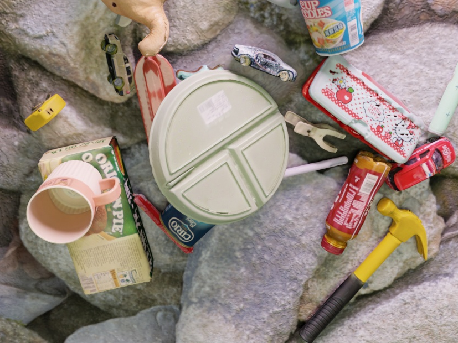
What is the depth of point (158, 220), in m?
0.82
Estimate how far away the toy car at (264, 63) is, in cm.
75.1
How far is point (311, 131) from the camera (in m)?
0.78
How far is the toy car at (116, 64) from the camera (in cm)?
74.0
